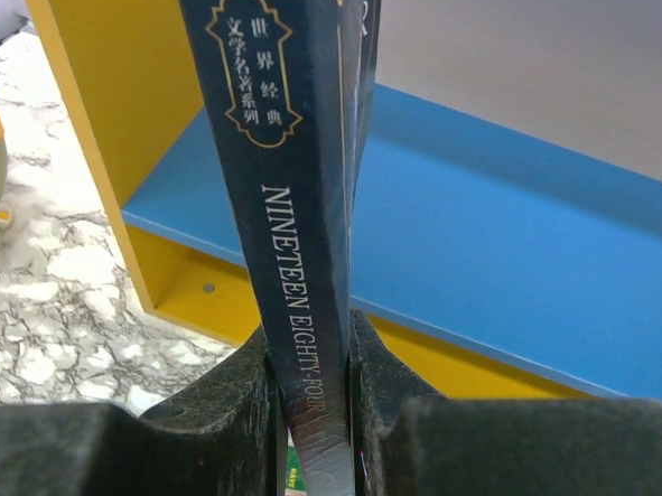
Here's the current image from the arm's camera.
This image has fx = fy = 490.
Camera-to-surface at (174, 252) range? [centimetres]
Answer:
roughly 40.2 cm
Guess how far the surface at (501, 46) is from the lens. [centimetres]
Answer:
roughly 44.4 cm
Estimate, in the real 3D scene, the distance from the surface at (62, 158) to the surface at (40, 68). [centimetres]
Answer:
roughly 15.1 cm
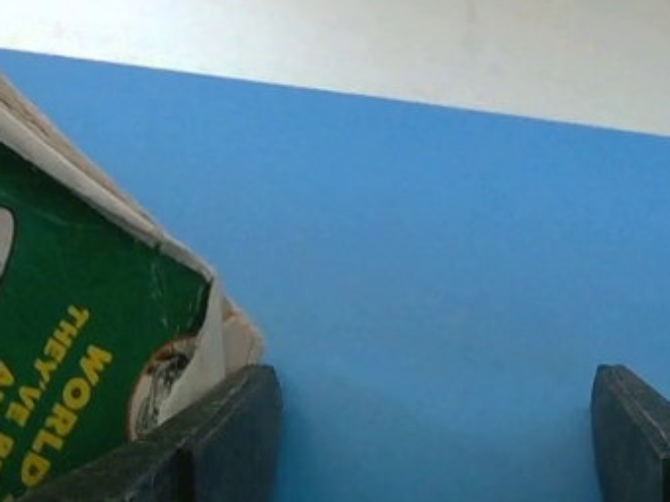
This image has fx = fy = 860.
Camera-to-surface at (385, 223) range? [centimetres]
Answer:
roughly 17.3 cm
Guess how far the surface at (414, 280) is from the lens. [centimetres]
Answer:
roughly 16.6 cm
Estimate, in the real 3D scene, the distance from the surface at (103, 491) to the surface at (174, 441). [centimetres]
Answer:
roughly 1.6 cm
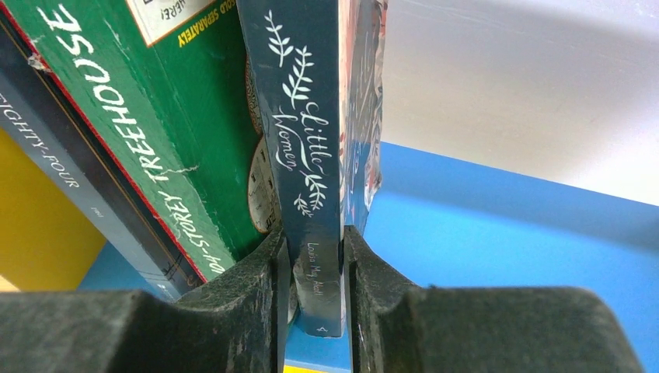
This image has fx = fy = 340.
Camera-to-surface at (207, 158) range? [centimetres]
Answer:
roughly 9.8 cm
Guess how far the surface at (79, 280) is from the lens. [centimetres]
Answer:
roughly 18.4 cm
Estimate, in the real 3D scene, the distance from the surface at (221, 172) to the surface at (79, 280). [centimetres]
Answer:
roughly 14.3 cm
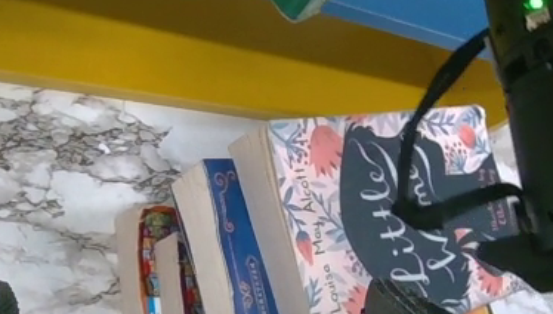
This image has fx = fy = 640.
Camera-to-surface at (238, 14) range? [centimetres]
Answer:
roughly 53.8 cm
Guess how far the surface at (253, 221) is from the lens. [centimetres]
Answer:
roughly 33.9 cm
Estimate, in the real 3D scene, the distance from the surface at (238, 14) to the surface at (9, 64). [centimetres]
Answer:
roughly 20.8 cm
